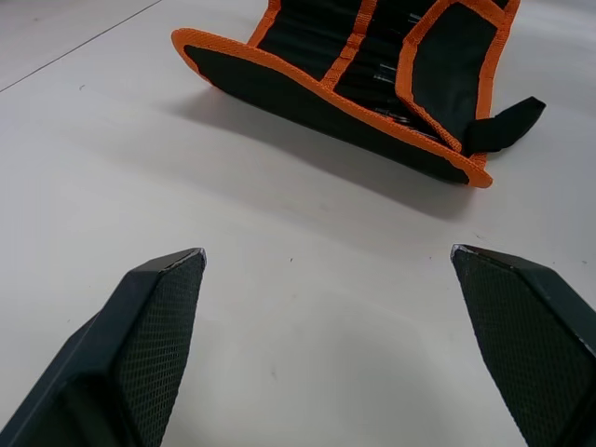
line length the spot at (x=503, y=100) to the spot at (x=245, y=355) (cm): 21.9
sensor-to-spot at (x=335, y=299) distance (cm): 14.5
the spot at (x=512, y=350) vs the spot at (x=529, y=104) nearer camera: spot at (x=512, y=350)
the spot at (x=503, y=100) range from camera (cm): 23.1
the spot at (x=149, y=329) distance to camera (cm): 6.6
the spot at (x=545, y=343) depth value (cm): 6.5
